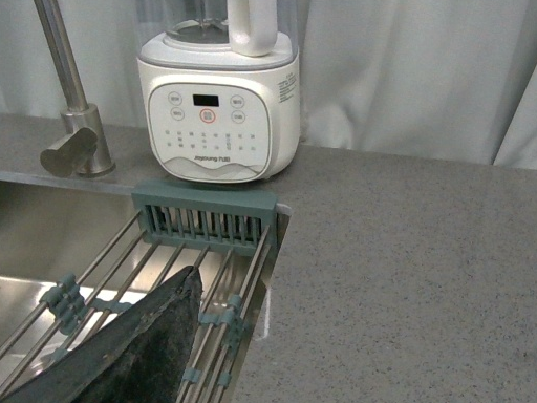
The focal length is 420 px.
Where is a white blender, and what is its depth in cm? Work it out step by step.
Pixel: (223, 105)
Opposite edges: (138, 64), (298, 64)
Span in pixels = 298 - 138 = 160 px
Actual span ≈ 18.7 cm
Depth = focal length * actual span / span in pixels = 420 * 18.7 / 160 = 49.1 cm
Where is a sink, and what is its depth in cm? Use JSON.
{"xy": [60, 251], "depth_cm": 62.5}
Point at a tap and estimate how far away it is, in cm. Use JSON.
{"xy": [71, 134], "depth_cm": 51.8}
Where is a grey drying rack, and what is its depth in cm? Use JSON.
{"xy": [207, 218], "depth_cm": 56.7}
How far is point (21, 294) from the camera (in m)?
0.61
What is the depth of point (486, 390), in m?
0.34
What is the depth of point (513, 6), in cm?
54.5
